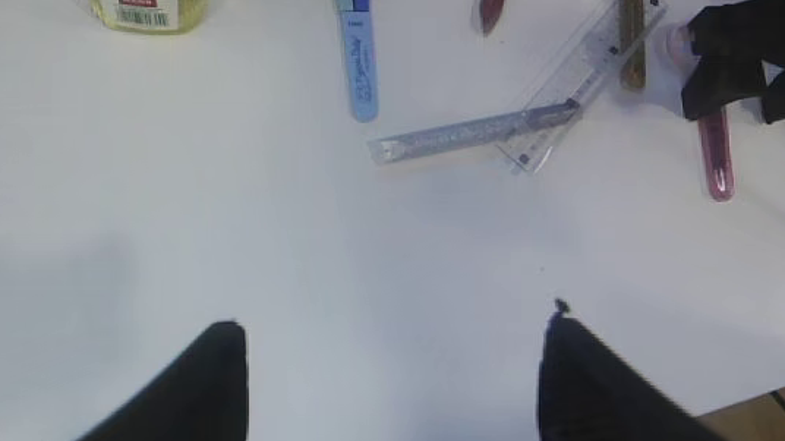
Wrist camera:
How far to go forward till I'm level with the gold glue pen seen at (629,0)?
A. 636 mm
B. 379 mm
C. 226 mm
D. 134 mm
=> B. 379 mm
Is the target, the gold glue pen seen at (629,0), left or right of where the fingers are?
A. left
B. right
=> B. right
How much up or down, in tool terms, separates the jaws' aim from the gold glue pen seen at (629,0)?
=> 13 mm up.
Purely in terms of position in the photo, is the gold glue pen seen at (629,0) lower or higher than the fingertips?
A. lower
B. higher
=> B. higher
